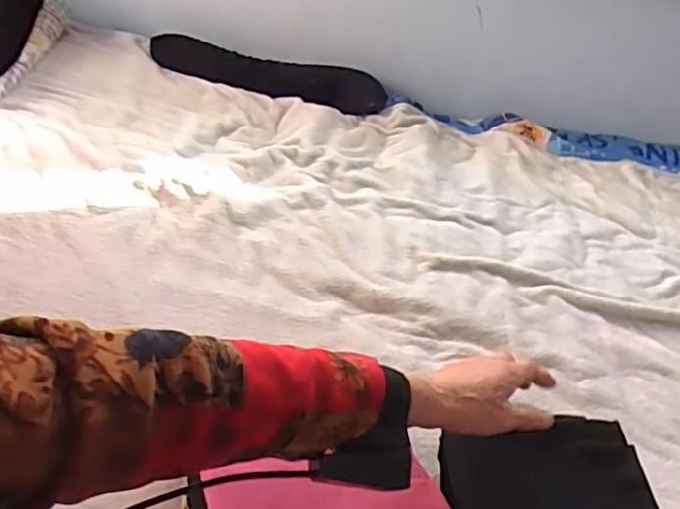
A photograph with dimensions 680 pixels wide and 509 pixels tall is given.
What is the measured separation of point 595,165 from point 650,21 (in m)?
0.325

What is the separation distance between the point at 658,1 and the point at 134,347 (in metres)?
1.278

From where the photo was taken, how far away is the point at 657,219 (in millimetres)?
1106

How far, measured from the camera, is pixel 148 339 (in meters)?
0.344

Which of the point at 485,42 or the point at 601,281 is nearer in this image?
the point at 601,281

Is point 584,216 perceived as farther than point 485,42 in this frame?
No

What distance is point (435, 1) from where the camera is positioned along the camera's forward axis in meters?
1.338

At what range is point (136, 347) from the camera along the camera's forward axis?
33.5 cm

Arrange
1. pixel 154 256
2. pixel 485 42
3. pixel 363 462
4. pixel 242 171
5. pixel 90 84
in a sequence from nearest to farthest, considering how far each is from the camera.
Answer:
pixel 363 462 < pixel 154 256 < pixel 242 171 < pixel 90 84 < pixel 485 42

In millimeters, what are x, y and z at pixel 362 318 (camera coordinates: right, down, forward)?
(31, 88, 850)

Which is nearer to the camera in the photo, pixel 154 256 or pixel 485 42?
pixel 154 256

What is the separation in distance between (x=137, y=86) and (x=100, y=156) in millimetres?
220

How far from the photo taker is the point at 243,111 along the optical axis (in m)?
1.223

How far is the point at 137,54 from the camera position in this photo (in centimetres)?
137.4

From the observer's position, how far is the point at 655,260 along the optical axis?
101.6cm

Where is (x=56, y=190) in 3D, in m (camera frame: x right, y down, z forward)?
(-0.432, -0.098, 0.966)

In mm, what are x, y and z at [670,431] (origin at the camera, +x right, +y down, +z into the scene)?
(401, 215, 745)

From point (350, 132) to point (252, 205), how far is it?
311 millimetres

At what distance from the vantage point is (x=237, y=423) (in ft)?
1.208

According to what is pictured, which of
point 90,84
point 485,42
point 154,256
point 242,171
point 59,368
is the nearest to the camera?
point 59,368

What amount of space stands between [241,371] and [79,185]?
72.9 cm

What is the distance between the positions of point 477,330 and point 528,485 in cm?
31.1

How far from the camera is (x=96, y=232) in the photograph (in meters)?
0.895
